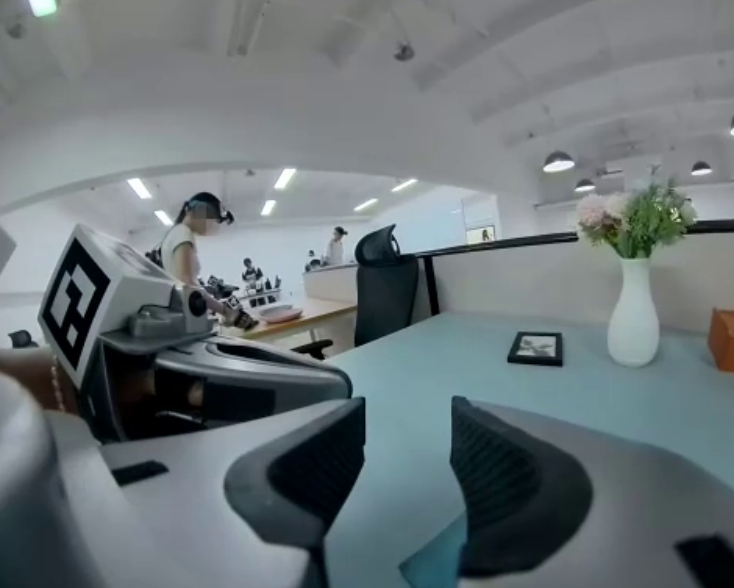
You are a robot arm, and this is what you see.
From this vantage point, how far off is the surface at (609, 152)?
2.93 meters
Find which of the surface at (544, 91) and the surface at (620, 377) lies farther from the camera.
the surface at (544, 91)
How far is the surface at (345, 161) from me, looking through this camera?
2.58 meters
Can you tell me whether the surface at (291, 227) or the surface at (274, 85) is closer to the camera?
the surface at (274, 85)
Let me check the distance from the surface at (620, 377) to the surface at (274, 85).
3.26 meters
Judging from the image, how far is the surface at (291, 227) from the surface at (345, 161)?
3.52 meters
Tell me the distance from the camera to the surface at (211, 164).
1.94 meters
